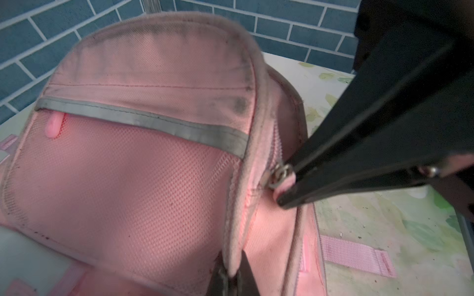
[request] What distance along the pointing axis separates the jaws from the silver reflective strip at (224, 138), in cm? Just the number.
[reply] 1.0
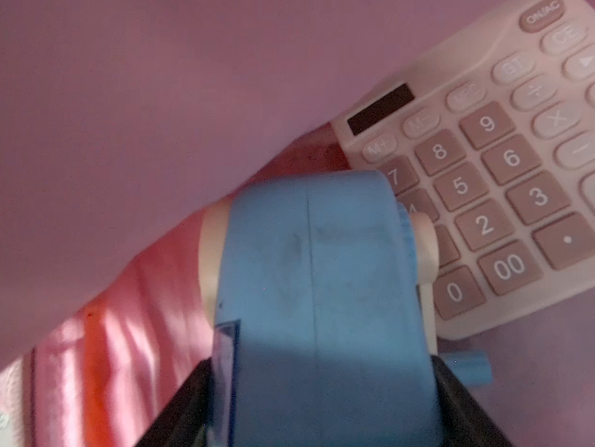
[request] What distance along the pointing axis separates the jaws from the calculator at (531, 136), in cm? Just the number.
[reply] 6.5
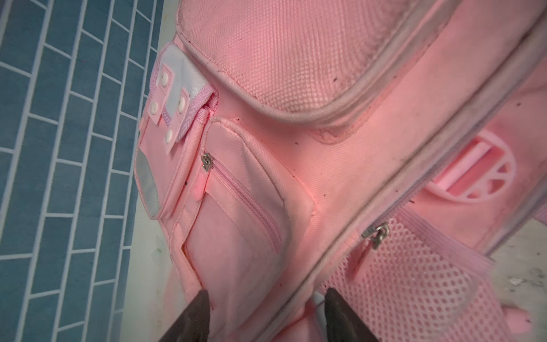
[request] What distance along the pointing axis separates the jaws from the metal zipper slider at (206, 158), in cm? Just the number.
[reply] 10.6
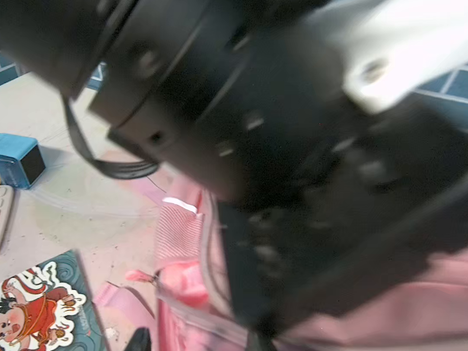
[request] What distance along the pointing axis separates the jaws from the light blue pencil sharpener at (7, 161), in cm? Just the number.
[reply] 32.0
